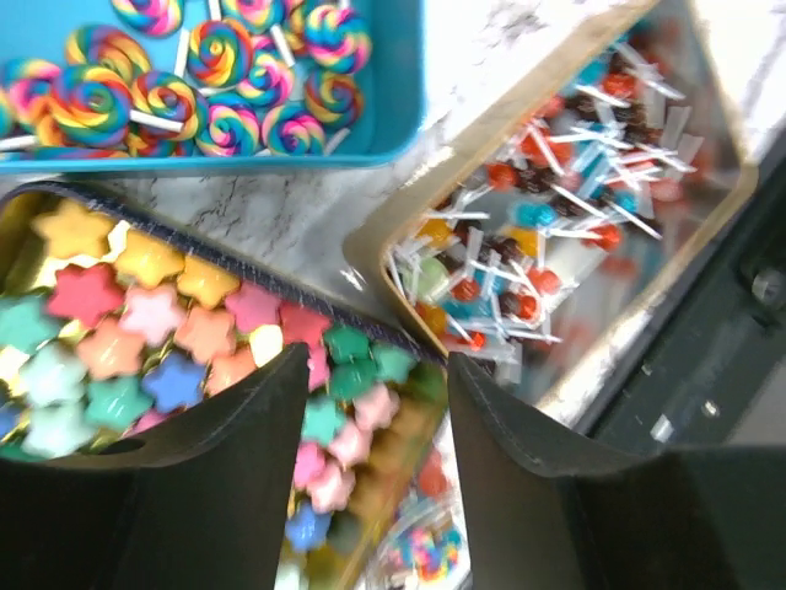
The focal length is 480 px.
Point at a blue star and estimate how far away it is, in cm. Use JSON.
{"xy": [173, 384], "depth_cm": 19.0}
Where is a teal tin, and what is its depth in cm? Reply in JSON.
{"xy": [37, 27], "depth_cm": 16.4}
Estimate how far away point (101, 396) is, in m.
0.185
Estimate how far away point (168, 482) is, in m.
0.060
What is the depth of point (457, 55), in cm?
22.7
